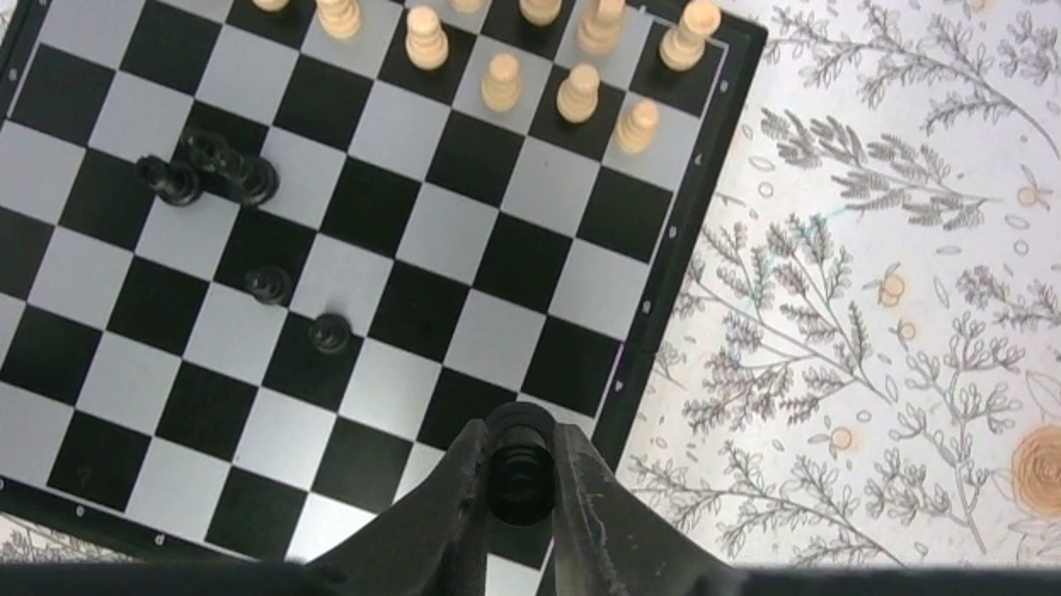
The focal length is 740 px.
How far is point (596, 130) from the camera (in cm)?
29.4
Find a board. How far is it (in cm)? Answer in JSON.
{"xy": [97, 394], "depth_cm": 28.0}
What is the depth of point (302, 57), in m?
0.288
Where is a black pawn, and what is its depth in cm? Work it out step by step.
Position in the image: (172, 177)
Endpoints: (148, 155), (193, 200)
Size in pixels = sqrt((193 - 148)**2 + (200 - 155)**2) = 64 px
Actual size ~ 2.3 cm
Distance = focal length * actual size / size in pixels = 740 * 2.3 / 64 = 26.6 cm
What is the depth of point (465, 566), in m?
0.083
